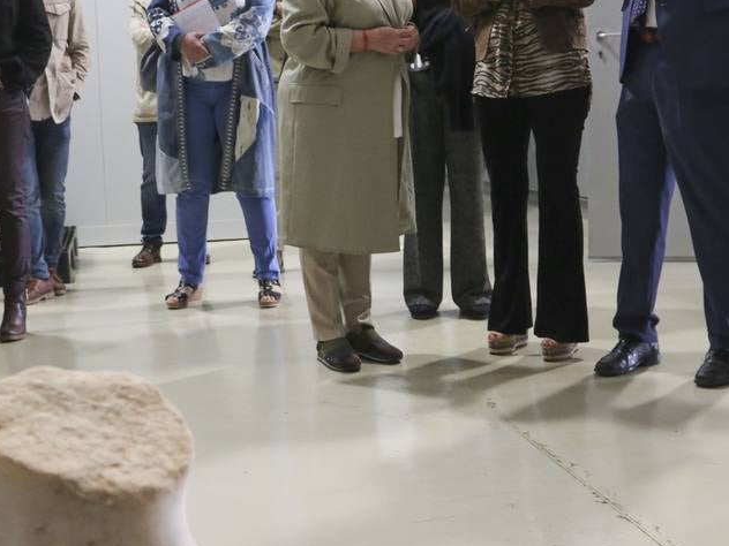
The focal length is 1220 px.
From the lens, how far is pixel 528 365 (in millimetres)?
3595

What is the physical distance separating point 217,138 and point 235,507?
2.59 metres

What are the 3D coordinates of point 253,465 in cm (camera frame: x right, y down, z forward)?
(-24, 42, 268)

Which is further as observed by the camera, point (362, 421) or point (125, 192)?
point (125, 192)

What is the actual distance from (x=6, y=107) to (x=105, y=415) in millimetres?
3036

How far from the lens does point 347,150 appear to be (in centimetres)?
347

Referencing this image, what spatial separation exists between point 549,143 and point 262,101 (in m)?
1.71

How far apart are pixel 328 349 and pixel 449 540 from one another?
4.95 feet

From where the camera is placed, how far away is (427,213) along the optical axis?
14.2 feet

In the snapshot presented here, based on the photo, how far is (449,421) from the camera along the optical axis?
3.01 metres

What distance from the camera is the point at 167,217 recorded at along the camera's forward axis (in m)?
6.98

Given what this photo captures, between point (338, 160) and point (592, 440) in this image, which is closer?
point (592, 440)

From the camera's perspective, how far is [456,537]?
2.19 metres

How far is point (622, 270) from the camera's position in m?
3.46

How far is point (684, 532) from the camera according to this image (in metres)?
2.18

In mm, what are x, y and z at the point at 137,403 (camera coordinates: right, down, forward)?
(-256, 148, 1383)

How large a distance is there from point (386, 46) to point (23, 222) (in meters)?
1.61

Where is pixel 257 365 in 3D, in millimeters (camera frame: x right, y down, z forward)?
(-326, 284, 3738)

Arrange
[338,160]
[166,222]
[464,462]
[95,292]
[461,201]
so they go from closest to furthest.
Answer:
[464,462] < [338,160] < [461,201] < [95,292] < [166,222]

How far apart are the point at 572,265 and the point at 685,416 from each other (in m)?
0.67

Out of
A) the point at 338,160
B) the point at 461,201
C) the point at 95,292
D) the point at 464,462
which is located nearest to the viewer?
the point at 464,462

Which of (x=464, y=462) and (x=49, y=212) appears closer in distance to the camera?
(x=464, y=462)

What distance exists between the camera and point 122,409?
1.37 metres
